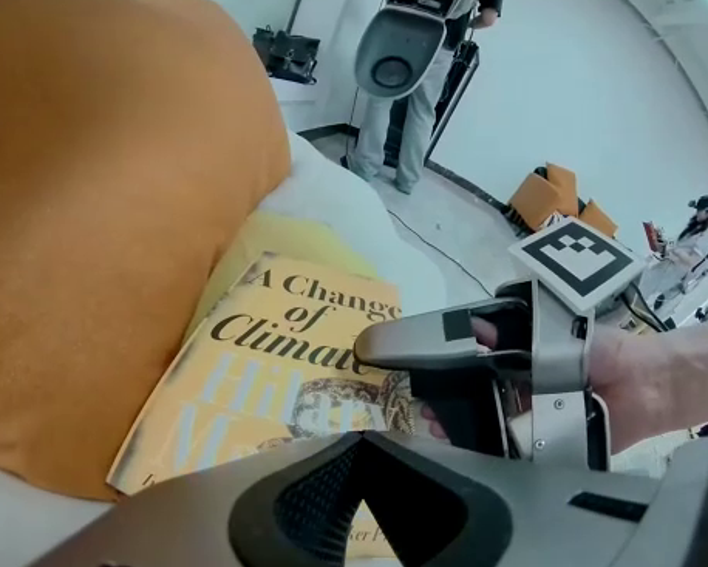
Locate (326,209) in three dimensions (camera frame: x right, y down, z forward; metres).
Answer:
(-0.047, -0.130, 0.409)

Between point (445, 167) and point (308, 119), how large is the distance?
1424 mm

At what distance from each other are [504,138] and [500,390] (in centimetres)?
259.2

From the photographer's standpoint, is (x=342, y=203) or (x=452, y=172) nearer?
(x=342, y=203)

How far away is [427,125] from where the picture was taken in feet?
3.765

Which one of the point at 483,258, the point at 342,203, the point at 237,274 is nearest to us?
the point at 237,274

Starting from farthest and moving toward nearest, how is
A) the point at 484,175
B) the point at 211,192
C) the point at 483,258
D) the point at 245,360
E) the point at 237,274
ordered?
the point at 484,175 → the point at 483,258 → the point at 237,274 → the point at 211,192 → the point at 245,360

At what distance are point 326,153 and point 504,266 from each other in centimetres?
128.2

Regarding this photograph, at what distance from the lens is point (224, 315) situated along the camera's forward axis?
0.540 ft

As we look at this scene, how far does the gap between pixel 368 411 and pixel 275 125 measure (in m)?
0.383

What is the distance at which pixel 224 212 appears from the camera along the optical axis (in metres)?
0.196

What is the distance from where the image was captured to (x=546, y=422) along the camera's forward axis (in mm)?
87

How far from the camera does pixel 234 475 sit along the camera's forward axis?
5.6cm

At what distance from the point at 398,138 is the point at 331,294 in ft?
5.705

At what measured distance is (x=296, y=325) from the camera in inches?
6.97

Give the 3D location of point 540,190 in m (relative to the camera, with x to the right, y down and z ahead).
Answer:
(1.634, -0.889, 1.752)

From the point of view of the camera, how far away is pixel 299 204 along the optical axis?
0.396m

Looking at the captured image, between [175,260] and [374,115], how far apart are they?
1297mm

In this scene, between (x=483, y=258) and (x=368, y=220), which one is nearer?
(x=368, y=220)

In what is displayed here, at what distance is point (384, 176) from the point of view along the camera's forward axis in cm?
149.0

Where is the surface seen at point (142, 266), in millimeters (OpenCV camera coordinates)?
(-117, -14, 106)

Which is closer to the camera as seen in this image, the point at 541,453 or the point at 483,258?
the point at 541,453

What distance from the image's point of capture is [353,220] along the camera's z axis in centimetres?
42.2
